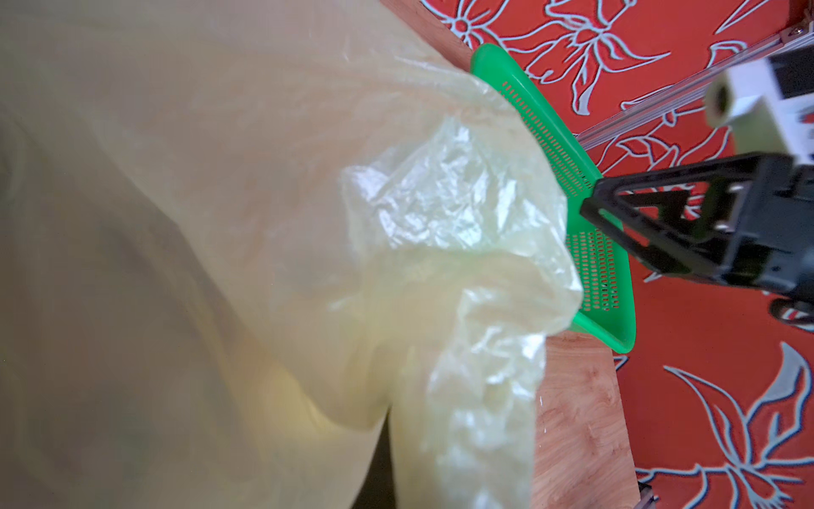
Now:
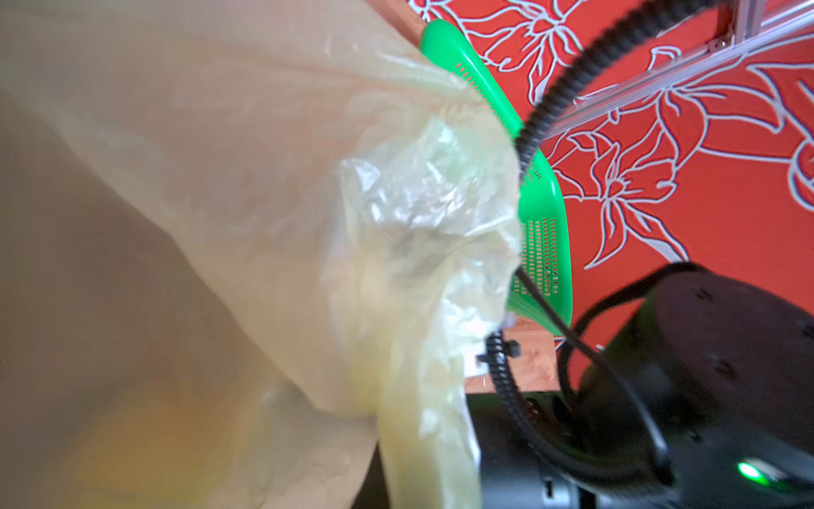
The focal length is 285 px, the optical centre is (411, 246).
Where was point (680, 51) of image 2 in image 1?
[745, 44]
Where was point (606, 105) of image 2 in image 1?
[660, 108]
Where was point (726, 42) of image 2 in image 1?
[803, 29]
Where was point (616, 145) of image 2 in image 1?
[674, 149]
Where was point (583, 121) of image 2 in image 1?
[634, 126]
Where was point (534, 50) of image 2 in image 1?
[578, 59]
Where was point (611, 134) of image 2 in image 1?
[667, 137]
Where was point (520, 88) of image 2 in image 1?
[564, 98]
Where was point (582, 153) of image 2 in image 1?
[635, 159]
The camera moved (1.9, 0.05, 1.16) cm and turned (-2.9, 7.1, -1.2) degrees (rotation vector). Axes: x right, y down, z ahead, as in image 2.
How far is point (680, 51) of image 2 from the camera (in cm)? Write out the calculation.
Match in image 1: (745, 44)
Lens distortion: small, but non-square pixels can throw off triangulation
Estimated depth ≈ 54.7 cm
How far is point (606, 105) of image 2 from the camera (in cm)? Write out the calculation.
Match in image 1: (660, 108)
Lens distortion: small, but non-square pixels can throw off triangulation
Estimated depth ≈ 64.8 cm
